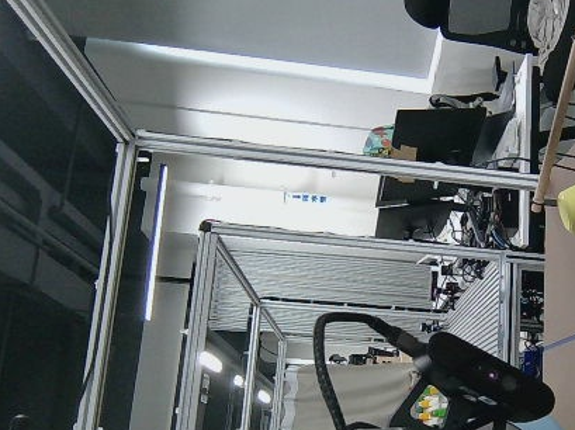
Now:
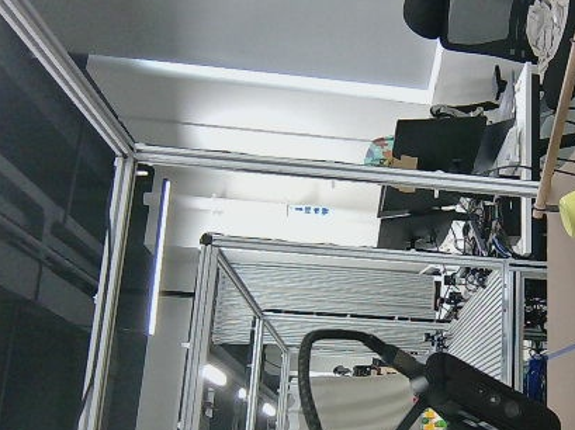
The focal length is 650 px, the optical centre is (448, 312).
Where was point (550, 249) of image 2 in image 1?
[548, 242]
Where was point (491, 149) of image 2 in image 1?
[490, 140]
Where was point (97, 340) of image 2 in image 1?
[98, 326]
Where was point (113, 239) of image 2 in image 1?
[114, 225]
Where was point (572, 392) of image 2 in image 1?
[567, 383]
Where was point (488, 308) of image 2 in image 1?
[485, 299]
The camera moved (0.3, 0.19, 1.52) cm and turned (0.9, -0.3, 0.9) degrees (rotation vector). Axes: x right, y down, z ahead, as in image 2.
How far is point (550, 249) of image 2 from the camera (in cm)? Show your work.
Same point in image 1: (548, 242)
Lens distortion: small
With the camera's turn undone = (548, 242) rotated by (-0.9, 0.3, -0.9) degrees = (550, 251)
Disparity in y = 251 - 249 = 2 px, too small to triangulate
Depth by eye: about 144.5 cm
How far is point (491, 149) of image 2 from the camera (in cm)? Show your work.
Same point in image 1: (490, 140)
Lens distortion: small
With the camera's turn undone = (490, 140) rotated by (-0.9, 0.3, -0.9) degrees = (491, 150)
Disparity in y = 150 - 149 = 1 px, too small to triangulate
Depth by eye: about 242.3 cm
